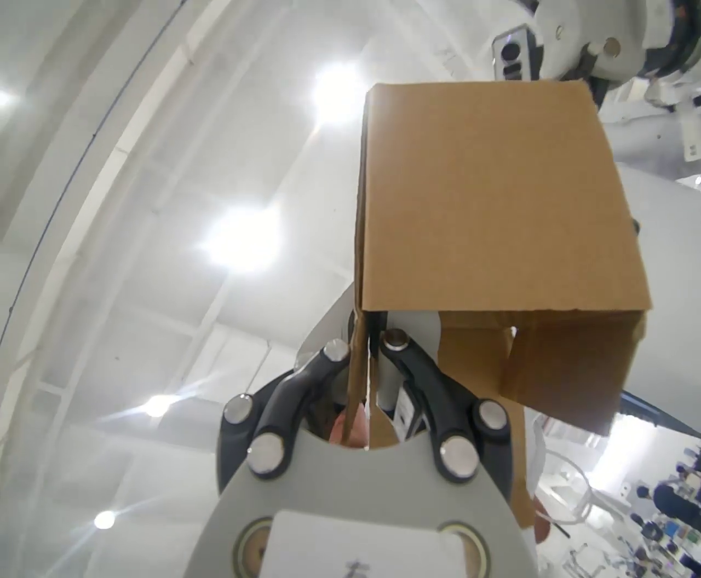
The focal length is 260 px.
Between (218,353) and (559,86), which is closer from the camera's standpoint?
(559,86)

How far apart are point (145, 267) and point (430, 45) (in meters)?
5.155

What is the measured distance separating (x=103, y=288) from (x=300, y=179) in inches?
130.56

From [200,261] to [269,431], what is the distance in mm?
4584

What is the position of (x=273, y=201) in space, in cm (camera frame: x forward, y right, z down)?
(398.3, -129.5, -116.5)

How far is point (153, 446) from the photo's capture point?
413.9 centimetres

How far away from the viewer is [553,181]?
0.098 m

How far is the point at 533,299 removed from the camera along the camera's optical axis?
0.275 feet

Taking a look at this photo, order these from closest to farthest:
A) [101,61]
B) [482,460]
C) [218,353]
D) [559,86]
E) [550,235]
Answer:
1. [482,460]
2. [550,235]
3. [559,86]
4. [101,61]
5. [218,353]

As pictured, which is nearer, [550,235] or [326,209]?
[550,235]

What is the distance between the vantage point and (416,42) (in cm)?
344.0

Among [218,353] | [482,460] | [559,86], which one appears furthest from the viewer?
[218,353]

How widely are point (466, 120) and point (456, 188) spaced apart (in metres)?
0.035

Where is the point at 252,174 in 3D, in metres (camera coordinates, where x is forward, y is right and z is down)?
(3.776, -1.539, -1.507)

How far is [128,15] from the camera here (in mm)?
2481

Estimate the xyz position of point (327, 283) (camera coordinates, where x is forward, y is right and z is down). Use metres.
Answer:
(4.611, -0.521, 0.111)

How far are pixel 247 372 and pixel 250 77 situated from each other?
15.805 ft

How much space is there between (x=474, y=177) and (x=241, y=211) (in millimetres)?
4322

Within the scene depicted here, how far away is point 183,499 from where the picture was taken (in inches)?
157.09

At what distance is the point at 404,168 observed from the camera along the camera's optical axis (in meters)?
0.103

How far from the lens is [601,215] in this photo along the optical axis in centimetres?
9.2

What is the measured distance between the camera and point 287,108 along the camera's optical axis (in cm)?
356.5

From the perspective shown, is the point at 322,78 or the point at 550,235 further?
the point at 322,78
